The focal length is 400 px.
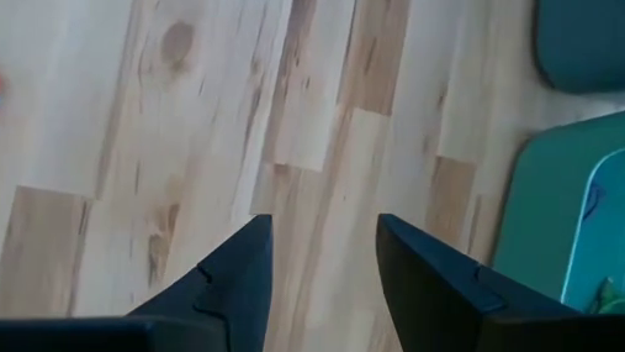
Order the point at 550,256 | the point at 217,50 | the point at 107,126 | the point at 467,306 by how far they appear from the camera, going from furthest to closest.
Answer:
the point at 550,256
the point at 217,50
the point at 107,126
the point at 467,306

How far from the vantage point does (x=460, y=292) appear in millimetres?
67

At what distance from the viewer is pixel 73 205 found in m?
0.225

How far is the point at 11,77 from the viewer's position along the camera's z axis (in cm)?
21.1

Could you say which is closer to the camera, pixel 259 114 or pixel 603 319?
pixel 603 319

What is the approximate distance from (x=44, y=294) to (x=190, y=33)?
17.6 centimetres

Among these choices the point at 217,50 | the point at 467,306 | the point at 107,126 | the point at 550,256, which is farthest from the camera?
the point at 550,256

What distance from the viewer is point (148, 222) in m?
0.240

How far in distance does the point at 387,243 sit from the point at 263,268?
0.101ft

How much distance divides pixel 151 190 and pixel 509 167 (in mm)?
277

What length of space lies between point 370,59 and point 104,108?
0.180 metres

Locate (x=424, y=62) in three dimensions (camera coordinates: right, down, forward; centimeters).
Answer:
(8.4, -8.6, 30.3)

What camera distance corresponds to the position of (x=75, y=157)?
22.4 centimetres

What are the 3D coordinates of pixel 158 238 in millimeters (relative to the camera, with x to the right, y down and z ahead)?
(-95, 39, 242)

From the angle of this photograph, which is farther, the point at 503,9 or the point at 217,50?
the point at 503,9

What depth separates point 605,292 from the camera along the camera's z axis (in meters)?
0.365

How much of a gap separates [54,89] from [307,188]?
165 mm

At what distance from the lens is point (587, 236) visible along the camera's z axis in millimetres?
358

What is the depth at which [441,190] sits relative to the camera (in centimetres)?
31.3

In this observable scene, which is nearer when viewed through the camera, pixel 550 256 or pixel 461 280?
pixel 461 280

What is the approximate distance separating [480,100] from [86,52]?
0.283 metres

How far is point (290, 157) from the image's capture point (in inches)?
10.60

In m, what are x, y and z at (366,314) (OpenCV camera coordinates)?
(0.039, 0.100, 0.295)
